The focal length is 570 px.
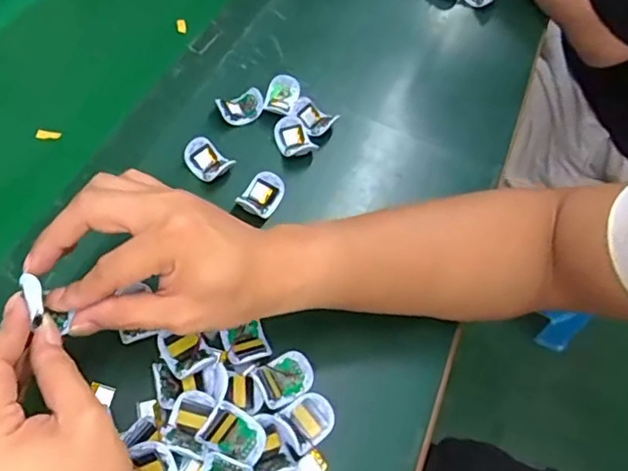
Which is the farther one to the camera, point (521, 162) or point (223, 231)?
point (521, 162)

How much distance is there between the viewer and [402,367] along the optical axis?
1.412 ft

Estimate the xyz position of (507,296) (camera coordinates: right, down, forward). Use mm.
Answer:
(137, 42, 430)

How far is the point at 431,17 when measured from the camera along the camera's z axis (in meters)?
0.681

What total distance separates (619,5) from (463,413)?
0.836m

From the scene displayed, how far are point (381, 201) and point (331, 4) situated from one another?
27.4 cm

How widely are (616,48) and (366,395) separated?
0.497 metres

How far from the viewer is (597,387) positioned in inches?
48.53

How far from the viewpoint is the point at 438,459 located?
0.570 metres

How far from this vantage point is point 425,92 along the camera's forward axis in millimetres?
611

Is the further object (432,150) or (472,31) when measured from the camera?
(472,31)

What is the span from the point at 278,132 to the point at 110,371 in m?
0.254

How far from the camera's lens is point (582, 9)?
0.646 meters

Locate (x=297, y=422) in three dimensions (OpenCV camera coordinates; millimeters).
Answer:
(-13, 125, 394)

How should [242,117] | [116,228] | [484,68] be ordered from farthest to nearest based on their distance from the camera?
[484,68] > [242,117] > [116,228]

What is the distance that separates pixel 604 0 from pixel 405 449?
535 mm

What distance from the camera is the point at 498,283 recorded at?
427 millimetres

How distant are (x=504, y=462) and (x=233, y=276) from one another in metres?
0.394

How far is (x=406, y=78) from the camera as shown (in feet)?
2.053

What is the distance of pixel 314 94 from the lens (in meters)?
0.554

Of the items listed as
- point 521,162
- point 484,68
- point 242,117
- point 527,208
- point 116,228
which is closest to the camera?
point 116,228

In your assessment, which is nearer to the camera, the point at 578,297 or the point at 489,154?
the point at 578,297

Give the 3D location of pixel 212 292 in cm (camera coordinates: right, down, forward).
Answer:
(-5.9, 3.2, 32.4)
